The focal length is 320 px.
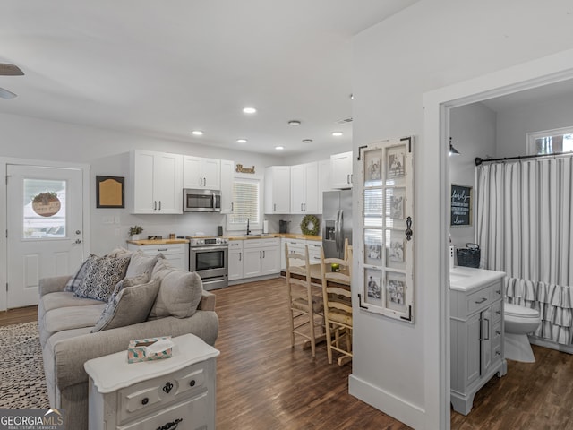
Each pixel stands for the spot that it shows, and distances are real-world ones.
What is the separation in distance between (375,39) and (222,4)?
110cm

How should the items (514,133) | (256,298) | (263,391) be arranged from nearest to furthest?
1. (263,391)
2. (514,133)
3. (256,298)

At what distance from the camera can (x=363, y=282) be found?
2350 millimetres

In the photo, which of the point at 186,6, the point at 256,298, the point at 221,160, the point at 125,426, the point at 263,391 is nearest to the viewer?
the point at 125,426

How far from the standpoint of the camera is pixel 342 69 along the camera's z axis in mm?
3039

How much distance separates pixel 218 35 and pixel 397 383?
9.39ft

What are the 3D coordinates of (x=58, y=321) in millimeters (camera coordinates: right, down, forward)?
(-1740, 810, 2414)

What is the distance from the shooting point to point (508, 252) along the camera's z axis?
3641 mm

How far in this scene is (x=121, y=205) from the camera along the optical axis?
532cm

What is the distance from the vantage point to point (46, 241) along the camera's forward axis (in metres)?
4.71

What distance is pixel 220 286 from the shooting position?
5867 mm

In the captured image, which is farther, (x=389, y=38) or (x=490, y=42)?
(x=389, y=38)

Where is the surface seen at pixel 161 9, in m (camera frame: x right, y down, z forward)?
(-0.84, -1.38, 2.12)

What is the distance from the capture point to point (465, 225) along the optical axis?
3.75 meters

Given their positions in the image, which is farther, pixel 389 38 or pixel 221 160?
pixel 221 160

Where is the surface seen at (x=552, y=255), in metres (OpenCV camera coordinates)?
(2.81, 0.43, 3.34)

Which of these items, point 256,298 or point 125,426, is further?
point 256,298

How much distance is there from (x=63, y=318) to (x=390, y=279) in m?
2.51

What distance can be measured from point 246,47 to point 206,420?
8.74ft

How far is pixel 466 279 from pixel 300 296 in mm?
1519

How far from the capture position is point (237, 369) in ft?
9.30

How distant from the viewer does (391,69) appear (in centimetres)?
219

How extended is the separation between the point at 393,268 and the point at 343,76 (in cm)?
205
